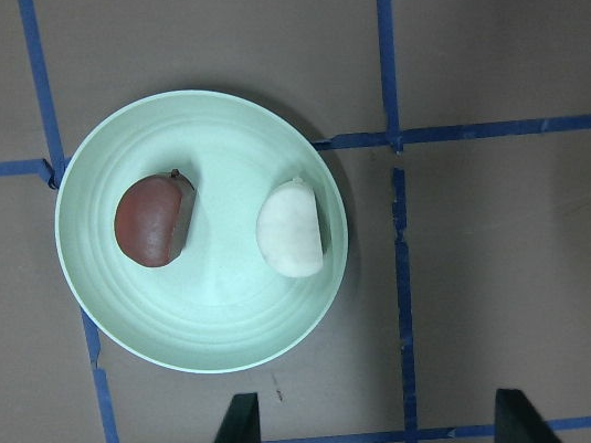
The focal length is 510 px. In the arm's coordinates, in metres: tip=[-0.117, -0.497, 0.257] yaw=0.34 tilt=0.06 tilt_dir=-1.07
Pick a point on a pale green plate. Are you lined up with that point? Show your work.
Pale green plate: at (213, 310)
Spot straight below the gripper: (351, 258)
Gap right in the picture: about -0.105 m
Gap up in the picture: about -0.038 m
Picture right, in the arm's axes = (cos(yaw), sin(yaw)) = (cos(0.34), sin(0.34)) = (0.943, 0.333)
Picture up, in the arm's axes = (-sin(yaw), cos(yaw)) = (-0.333, 0.943)
Move = gap right * picture right + gap up * picture up = -0.105 * (0.943, 0.333) + (-0.038) * (-0.333, 0.943) = (-0.086, -0.071) m
Goal = tip + move = (-0.117, -0.497) + (-0.086, -0.071) = (-0.203, -0.568) m
Length of the move = sqrt((-0.086)^2 + (-0.071)^2) = 0.112 m
Lined up (within 0.02 m)? 0.112 >= 0.02, so no
